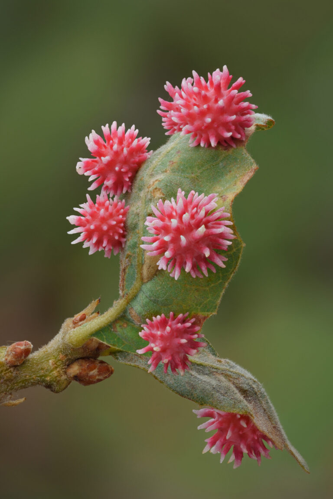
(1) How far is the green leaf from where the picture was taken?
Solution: 8.4 centimetres.
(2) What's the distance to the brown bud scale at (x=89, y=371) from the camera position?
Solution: 9.0 centimetres.
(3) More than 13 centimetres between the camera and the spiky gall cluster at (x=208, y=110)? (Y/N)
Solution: N.
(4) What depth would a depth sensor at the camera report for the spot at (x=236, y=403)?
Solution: 8.6 centimetres.
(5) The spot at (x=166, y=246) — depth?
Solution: 8.1 centimetres.
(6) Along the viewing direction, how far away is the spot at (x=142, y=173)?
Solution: 8.9 centimetres.
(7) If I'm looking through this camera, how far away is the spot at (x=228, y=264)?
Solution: 8.3 centimetres.
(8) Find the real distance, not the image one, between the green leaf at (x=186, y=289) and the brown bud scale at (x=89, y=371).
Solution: 1.5 centimetres.
